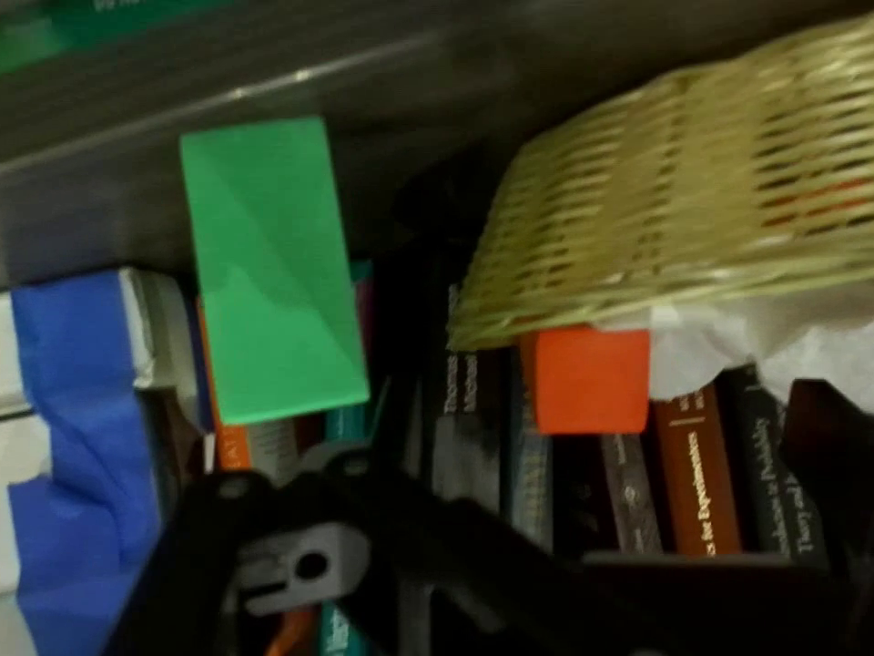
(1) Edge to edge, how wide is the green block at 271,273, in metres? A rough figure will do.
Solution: Around 0.04 metres, I'd say.
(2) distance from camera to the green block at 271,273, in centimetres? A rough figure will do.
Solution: 17 centimetres from the camera.
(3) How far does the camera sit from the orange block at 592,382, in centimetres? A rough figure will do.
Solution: It's roughly 21 centimetres from the lens.
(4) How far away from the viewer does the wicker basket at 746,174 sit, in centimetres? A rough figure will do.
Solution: I'd say 16 centimetres.
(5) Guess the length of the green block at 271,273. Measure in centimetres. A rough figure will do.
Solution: It comes to about 8 centimetres.
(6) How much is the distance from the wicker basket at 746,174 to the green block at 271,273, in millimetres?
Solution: Somewhere around 119 millimetres.
